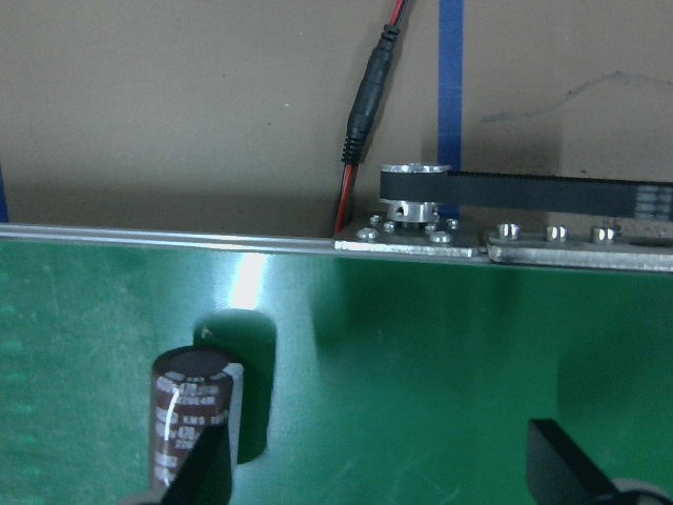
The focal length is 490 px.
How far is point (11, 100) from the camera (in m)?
0.25
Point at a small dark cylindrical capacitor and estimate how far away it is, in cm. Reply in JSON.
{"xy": [197, 381], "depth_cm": 15.9}
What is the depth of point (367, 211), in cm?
22.4
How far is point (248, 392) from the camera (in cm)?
18.0
